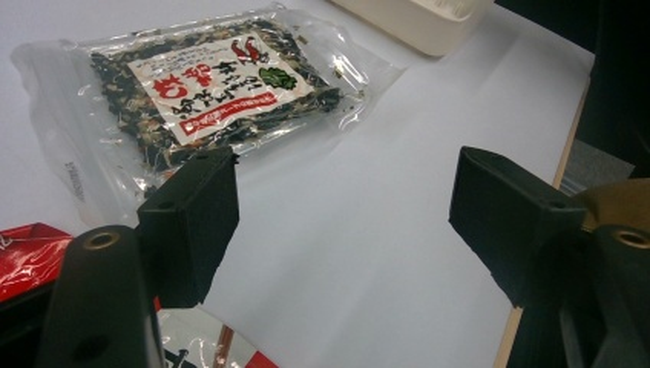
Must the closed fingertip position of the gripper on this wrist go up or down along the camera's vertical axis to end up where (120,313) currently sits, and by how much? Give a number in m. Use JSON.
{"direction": "down", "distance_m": 0.026}

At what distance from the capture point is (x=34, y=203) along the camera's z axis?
20.4 cm

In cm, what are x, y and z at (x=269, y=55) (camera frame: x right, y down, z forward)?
(-5.1, -11.8, 30.5)

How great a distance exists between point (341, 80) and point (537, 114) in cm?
22.5

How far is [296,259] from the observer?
21.8 cm

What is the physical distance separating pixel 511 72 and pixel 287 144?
0.306 meters

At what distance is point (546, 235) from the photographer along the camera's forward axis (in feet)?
0.240

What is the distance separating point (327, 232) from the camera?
233mm

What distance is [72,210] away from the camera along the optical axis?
20.4 centimetres

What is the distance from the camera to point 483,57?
40.7cm

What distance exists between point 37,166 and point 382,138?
25.5 centimetres

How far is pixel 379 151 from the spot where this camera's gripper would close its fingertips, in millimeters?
185

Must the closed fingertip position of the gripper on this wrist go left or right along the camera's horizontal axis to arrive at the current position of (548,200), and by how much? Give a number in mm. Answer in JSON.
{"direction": "right", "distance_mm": 46}

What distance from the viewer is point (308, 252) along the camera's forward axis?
22.2 centimetres

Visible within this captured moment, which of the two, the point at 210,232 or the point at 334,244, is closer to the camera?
the point at 210,232

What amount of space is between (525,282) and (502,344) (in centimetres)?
17.4

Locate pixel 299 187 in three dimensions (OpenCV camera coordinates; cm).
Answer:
(-1.9, 0.3, 25.0)

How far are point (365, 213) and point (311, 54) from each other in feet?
0.559

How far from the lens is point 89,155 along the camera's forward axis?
219 millimetres

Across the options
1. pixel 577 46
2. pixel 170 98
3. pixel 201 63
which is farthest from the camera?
pixel 577 46

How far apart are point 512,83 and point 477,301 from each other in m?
0.279

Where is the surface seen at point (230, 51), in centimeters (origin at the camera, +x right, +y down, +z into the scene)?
(-8.5, -12.0, 29.9)

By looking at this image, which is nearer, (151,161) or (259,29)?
(151,161)

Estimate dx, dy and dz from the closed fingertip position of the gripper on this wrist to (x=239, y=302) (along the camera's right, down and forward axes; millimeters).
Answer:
(-55, 75, 88)

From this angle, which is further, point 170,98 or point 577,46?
point 577,46

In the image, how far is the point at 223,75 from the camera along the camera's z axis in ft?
0.908

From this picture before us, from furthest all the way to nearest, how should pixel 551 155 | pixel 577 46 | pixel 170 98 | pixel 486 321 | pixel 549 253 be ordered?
pixel 577 46, pixel 551 155, pixel 170 98, pixel 486 321, pixel 549 253
